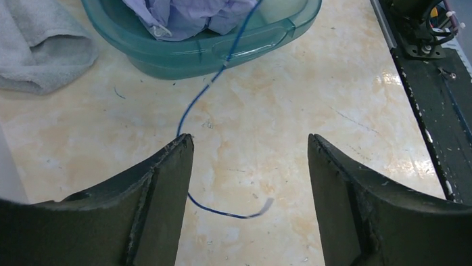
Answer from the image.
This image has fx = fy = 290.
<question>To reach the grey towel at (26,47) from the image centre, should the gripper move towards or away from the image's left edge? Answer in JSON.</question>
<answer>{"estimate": "towards"}</answer>
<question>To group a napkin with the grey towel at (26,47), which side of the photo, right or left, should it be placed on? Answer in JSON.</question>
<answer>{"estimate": "left"}</answer>
